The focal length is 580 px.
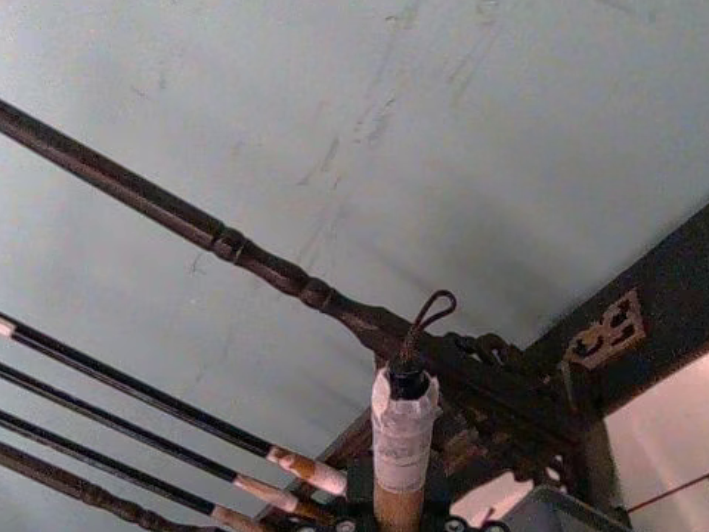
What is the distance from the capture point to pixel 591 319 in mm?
342

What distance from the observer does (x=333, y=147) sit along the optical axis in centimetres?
33.0

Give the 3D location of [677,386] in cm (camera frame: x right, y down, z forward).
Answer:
(14.6, 5.4, 25.5)

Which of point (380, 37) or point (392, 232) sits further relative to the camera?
point (392, 232)

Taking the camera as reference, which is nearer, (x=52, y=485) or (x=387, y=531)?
(x=387, y=531)

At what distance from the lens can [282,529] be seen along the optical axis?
14.00 inches

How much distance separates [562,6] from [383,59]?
8.6cm

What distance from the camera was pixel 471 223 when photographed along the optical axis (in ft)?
1.136

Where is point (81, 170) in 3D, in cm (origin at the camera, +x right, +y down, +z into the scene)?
(-10.3, -3.6, 22.4)

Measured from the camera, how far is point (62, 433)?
59.7 cm

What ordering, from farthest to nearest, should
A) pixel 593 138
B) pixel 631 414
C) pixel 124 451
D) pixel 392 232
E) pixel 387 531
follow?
pixel 124 451 > pixel 392 232 > pixel 593 138 > pixel 631 414 > pixel 387 531

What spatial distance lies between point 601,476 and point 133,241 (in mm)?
322

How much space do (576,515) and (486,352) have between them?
0.286 ft

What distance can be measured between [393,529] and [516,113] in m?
0.221

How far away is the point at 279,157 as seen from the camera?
0.340m

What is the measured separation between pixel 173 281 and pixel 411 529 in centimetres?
31.2

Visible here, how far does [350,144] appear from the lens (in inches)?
12.85

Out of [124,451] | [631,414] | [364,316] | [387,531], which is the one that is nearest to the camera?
[387,531]

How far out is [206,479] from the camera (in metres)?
0.606

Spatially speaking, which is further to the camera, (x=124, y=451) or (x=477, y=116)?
(x=124, y=451)

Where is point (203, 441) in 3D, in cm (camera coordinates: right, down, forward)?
(-14.5, 16.8, 55.4)

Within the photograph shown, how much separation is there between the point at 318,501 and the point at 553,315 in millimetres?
192

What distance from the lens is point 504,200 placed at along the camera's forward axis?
33.2 cm
